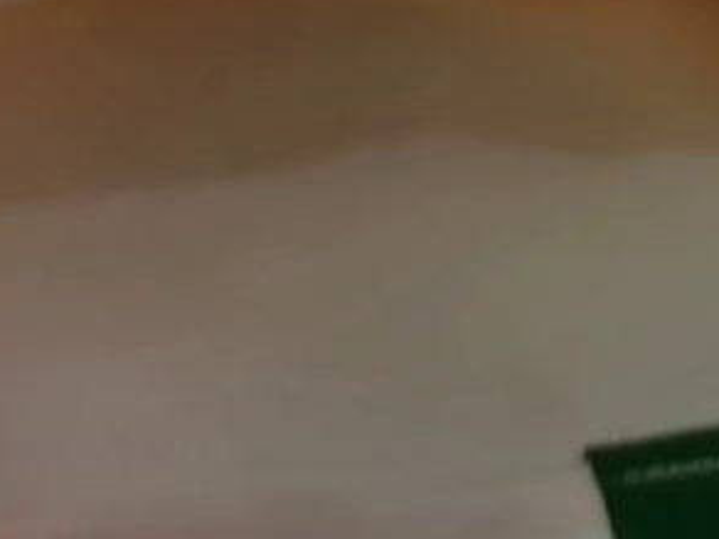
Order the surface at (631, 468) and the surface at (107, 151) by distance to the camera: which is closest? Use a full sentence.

In this photo, of the surface at (631, 468) and the surface at (107, 151), the one closer to the camera is the surface at (631, 468).

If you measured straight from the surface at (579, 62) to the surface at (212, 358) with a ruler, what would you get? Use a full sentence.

Between the surface at (579, 62) and the surface at (212, 358), the distance is 4.1 inches.

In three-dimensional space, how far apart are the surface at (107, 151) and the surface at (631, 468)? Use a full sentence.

In the real scene, the surface at (107, 151) and the surface at (631, 468) are separated by 4.4 inches, point to point.

